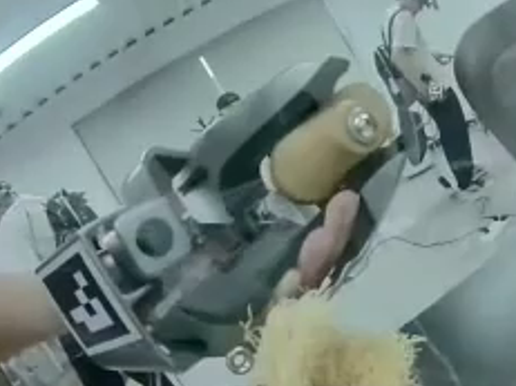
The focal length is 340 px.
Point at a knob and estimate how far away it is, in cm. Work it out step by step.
Location: (320, 150)
Edges: (277, 193), (384, 101)
Size in the image = sqrt((384 - 277)^2 + (193 - 101)^2) = 141 px
Physical size: about 6.3 cm
Distance from the camera = focal length * physical size / size in the image = 340 * 6.3 / 141 = 15.2 cm
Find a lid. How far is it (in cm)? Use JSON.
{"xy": [255, 43], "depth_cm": 389.6}
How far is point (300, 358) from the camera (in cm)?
10.5
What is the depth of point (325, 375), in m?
0.11
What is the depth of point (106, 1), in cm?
247.1
